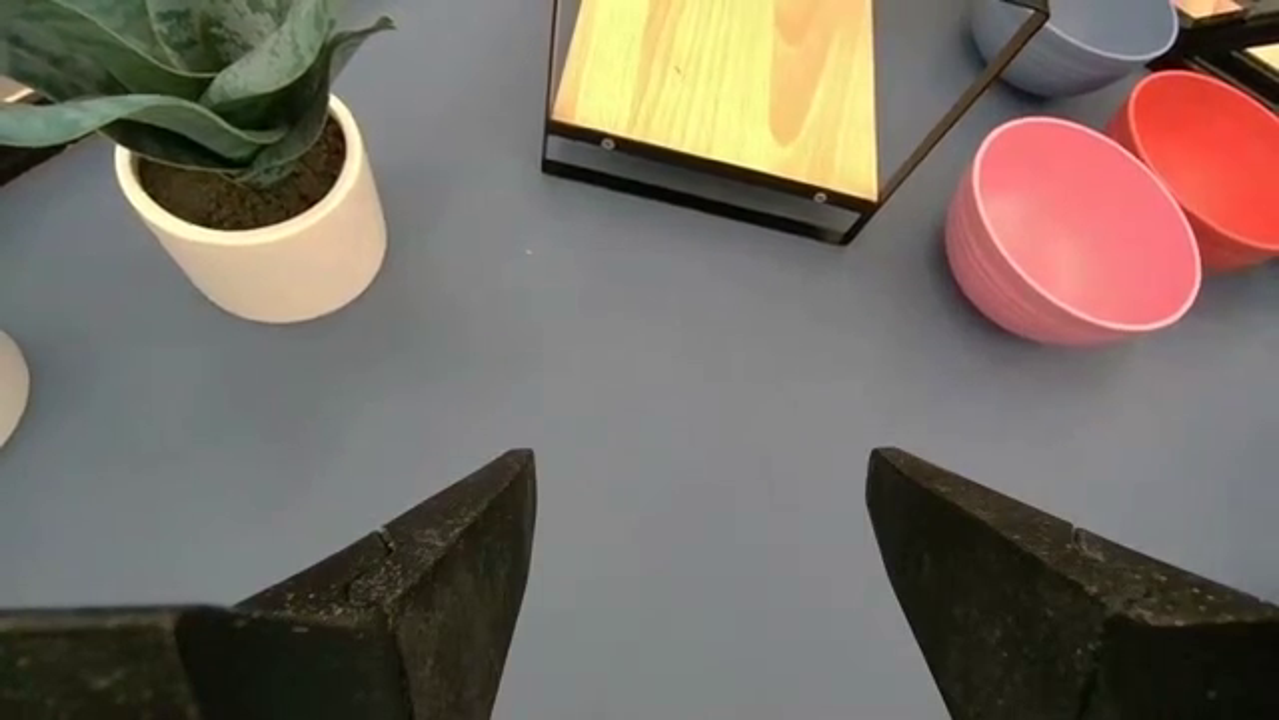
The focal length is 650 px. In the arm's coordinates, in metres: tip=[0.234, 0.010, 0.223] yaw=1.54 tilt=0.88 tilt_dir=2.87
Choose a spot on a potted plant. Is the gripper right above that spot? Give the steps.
Potted plant: pixel (192, 79)
Going straight down, the gripper lands at: (538, 625)
Offset right in the image ≈ -0.137 m
Offset up in the image ≈ 0.135 m
Image right, in the arm's axes = (cos(yaw), sin(yaw)) = (cos(1.54), sin(1.54)) = (0.031, 1.000)
Image up, in the arm's axes = (-sin(yaw), cos(yaw)) = (-1.000, 0.031)
Move = offset right × image right + offset up × image up = -0.137 × (0.031, 1.000) + 0.135 × (-1.000, 0.031) = (-0.139, -0.133) m
New position = tip + move = (0.234, 0.010) + (-0.139, -0.133) = (0.095, -0.123) m
Length of the move = √((-0.139)² + (-0.133)²) = 0.192 m
Lined up (within 0.02 m)? 0.192 ≥ 0.02, so no
